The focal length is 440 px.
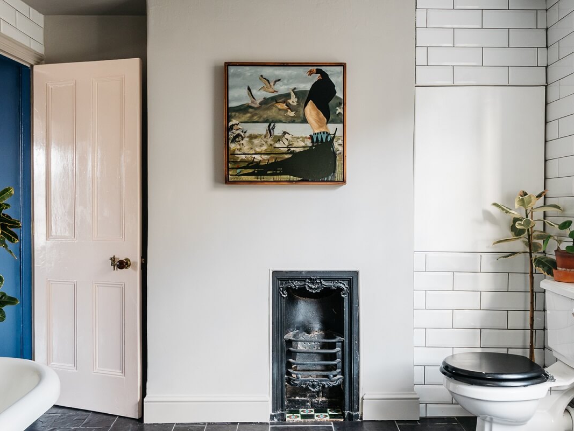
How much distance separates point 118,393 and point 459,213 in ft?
7.02

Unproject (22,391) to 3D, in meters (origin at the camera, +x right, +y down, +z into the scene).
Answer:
(-0.76, 0.50, 1.27)

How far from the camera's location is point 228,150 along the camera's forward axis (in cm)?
233

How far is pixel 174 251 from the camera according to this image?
7.85 feet

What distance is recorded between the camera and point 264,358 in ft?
7.83

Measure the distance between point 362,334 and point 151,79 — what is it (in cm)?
179

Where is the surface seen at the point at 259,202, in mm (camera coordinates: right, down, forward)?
(-151, -72, 2382)

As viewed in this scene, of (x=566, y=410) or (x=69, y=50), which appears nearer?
(x=566, y=410)

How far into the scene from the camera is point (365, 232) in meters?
2.39

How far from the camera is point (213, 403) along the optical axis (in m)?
2.37

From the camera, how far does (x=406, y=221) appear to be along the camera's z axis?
238 centimetres

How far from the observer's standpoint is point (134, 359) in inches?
95.7

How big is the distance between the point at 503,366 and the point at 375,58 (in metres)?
1.64

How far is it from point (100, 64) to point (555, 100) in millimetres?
2488

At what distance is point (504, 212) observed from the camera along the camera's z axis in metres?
2.30

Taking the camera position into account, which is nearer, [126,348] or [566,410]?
[566,410]

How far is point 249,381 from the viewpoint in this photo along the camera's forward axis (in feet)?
7.83

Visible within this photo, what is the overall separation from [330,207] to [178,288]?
0.93 metres

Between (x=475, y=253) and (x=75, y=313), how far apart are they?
227cm

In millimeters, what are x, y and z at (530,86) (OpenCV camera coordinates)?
(1347, -712, 2399)
